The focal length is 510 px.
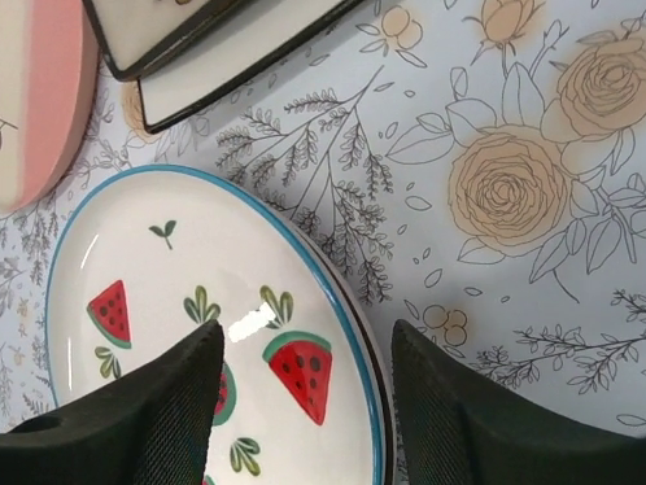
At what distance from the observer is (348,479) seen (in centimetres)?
19.1

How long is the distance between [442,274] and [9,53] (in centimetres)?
29.3

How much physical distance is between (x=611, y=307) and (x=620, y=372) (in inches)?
0.80

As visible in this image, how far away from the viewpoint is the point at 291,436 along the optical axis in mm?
206

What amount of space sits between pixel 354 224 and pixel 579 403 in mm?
99

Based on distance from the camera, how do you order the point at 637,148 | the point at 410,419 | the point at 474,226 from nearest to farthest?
1. the point at 410,419
2. the point at 637,148
3. the point at 474,226

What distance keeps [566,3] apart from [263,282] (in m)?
0.138

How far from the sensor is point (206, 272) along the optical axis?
0.221 meters

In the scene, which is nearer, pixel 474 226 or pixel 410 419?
pixel 410 419

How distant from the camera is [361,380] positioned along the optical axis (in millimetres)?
172

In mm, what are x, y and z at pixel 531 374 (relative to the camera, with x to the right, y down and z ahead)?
(70, 44, 170)

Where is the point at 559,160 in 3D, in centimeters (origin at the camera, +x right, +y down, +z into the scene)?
(7.3, -2.5, 16.0)

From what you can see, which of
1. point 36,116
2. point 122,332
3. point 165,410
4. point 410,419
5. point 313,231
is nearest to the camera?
point 165,410

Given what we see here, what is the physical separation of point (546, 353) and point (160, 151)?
19.7cm

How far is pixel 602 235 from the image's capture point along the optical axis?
15.5cm

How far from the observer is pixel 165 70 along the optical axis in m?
0.218

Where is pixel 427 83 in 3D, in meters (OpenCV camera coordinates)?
(0.036, -0.055, 0.180)

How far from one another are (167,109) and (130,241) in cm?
6.9

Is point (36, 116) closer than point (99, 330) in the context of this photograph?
No

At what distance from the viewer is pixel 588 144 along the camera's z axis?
0.155 meters

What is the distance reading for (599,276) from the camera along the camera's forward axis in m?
0.157

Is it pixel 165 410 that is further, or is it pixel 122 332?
pixel 122 332

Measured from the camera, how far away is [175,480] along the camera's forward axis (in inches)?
3.71
